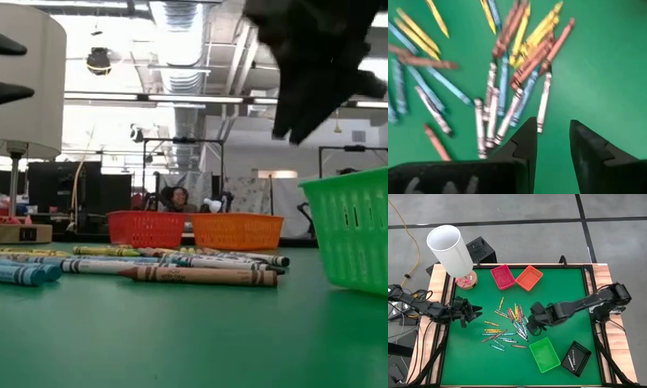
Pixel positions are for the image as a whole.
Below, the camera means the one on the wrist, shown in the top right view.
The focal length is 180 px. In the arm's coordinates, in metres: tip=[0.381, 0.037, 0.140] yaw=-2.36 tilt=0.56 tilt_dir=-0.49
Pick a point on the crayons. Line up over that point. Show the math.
Crayons: pixel (504, 82)
Where the gripper would land: (562, 128)
Error right in the image ≈ -0.083 m
Error up in the image ≈ 0.065 m
Image right, in the arm's axes = (cos(yaw), sin(yaw)) = (cos(-2.36), sin(-2.36)) = (-0.710, -0.704)
Image up, in the arm's axes = (-sin(yaw), cos(yaw)) = (0.704, -0.710)
Move = error right × image right + error up × image up = -0.083 × (-0.710, -0.704) + 0.065 × (0.704, -0.710) = (0.105, 0.012) m
New position = tip + move = (0.381, 0.037) + (0.105, 0.012) = (0.486, 0.049) m
Length of the move = √(0.105² + 0.012²) = 0.106 m
Already lined up (within 0.02 m)? 0.106 ≥ 0.02, so no
